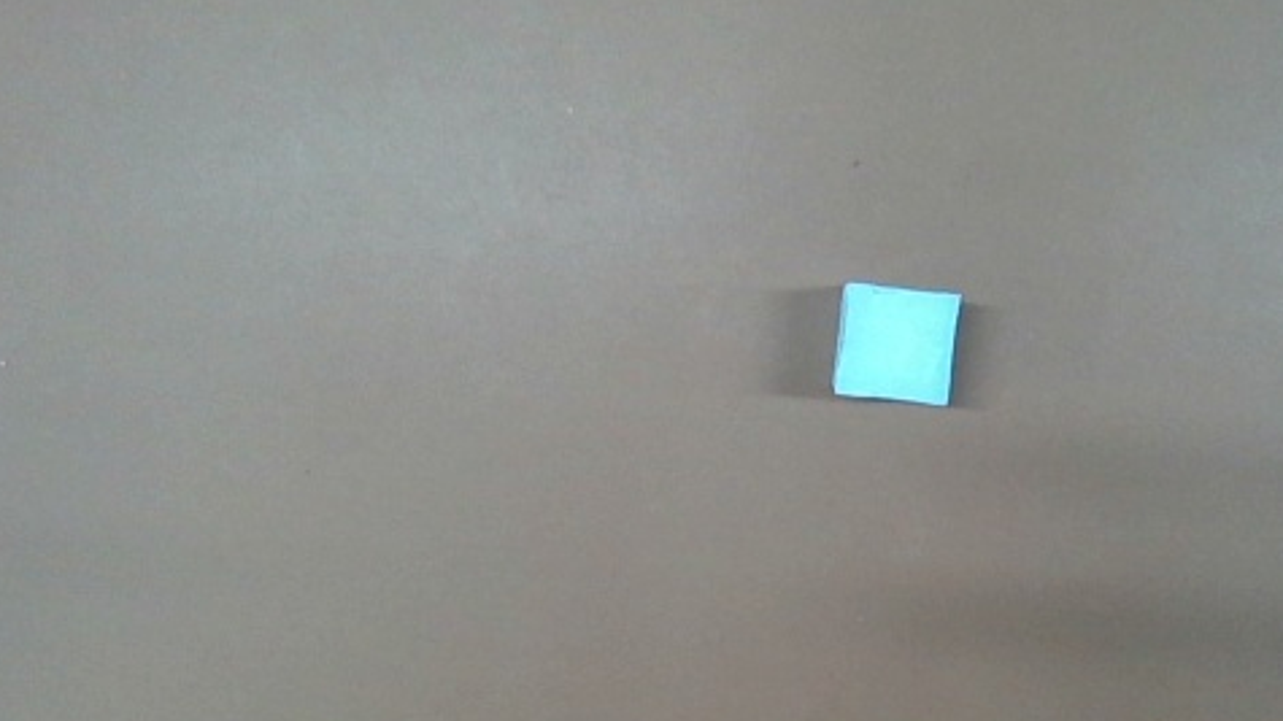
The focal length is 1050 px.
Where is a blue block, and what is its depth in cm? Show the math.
Position in the image: (900, 330)
Endpoints: (838, 337), (950, 350)
Size in pixels = sqrt((950 - 838)**2 + (350 - 337)**2) = 113 px
Real size ~ 6.1 cm
Depth = focal length * real size / size in pixels = 1050 * 6.1 / 113 = 56.7 cm
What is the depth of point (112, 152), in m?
0.614
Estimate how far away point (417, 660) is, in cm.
67.0
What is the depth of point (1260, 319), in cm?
61.5
